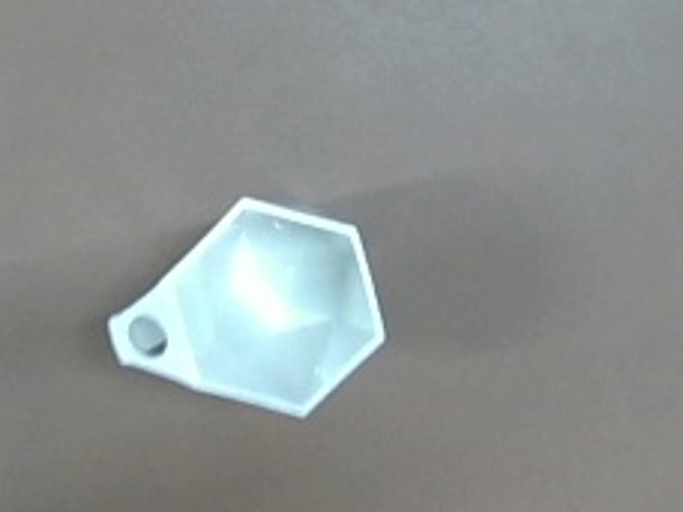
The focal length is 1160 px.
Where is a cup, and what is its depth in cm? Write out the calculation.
Position in the image: (262, 303)
Opposite edges: (190, 385), (357, 230)
Span in the image = √((357 - 190)² + (385 - 230)²) = 228 px
Physical span ≈ 9.9 cm
Distance from the camera = focal length × physical span / span in the image = 1160 × 9.9 / 228 = 50.4 cm
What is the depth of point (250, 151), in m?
0.528
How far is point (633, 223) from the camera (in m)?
0.536
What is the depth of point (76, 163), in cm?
52.9
